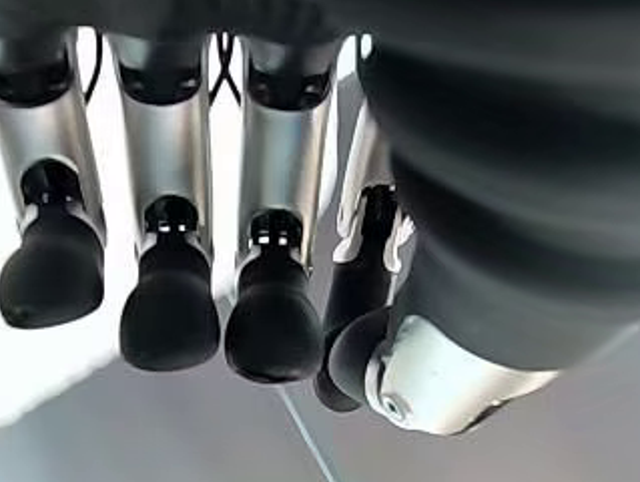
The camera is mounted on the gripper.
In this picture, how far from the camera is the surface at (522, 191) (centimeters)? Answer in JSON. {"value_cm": 7.3}
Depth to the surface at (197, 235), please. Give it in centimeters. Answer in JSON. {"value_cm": 14.0}
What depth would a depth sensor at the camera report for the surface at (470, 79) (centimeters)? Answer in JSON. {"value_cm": 7.2}
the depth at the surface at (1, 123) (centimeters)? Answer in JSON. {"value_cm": 12.3}
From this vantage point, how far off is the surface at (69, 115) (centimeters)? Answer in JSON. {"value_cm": 12.5}
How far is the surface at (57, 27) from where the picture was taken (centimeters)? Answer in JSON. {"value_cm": 10.1}
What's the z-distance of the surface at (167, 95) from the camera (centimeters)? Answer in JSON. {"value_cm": 12.7}
